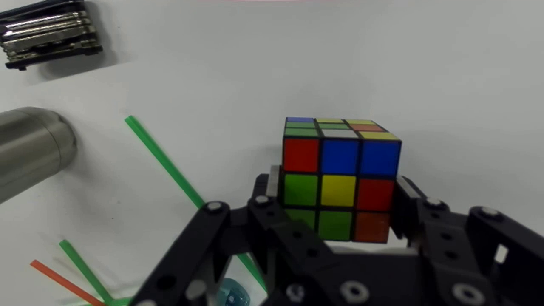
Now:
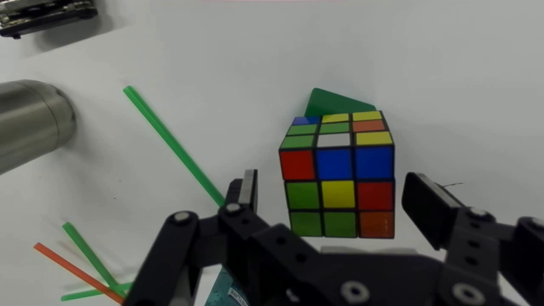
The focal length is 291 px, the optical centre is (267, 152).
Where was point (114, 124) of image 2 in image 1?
[114, 149]
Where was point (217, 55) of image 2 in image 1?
[216, 90]
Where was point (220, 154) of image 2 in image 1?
[217, 180]
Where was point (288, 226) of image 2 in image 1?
hidden
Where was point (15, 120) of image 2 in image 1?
[20, 149]
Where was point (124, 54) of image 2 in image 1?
[126, 86]
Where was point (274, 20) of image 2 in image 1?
[269, 62]
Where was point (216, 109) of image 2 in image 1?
[214, 139]
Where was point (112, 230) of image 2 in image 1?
[109, 248]
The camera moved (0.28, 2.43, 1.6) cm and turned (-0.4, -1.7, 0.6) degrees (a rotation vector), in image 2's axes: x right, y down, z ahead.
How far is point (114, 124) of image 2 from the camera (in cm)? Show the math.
Match in image 1: (114, 149)
Lens distortion: small
Without the rotation = (114, 149) rotated by (0.4, 1.7, -0.6) degrees = (125, 149)
Parallax in y = 149 - 124 = 25 px
Pixels from centre = 149 - 152 = -3 px
Depth = (focal length × move down - pixels from centre × move ahead) / parallax = (291 × 2.43 - (-3) × 1.6) / 25 = (707.13 - (-4.8)) / 25 = 711.93 / 25 = 28.5 cm
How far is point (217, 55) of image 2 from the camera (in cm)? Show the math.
Match in image 1: (216, 90)
Lens distortion: small
Without the rotation = (216, 90) rotated by (0.4, 1.7, -0.6) degrees = (224, 89)
Parallax in y = 89 - 55 = 34 px
Pixels from centre = 89 - 152 = -63 px
Depth = (focal length × move down - pixels from centre × move ahead) / parallax = (291 × 2.43 - (-63) × 1.6) / 34 = (707.13 - (-100.8)) / 34 = 807.93 / 34 = 23.8 cm
